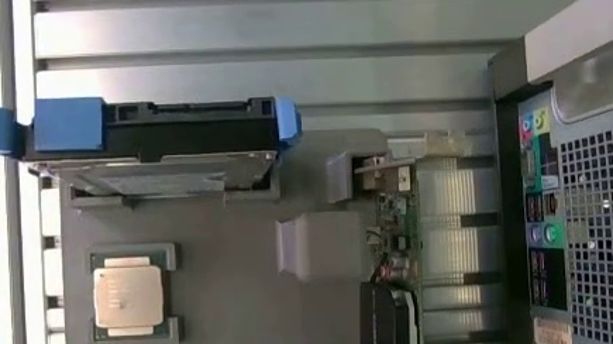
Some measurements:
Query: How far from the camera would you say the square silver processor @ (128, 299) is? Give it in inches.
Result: About 13.7 in from the camera.
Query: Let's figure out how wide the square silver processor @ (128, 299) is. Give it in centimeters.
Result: That'd be about 4.3 cm.
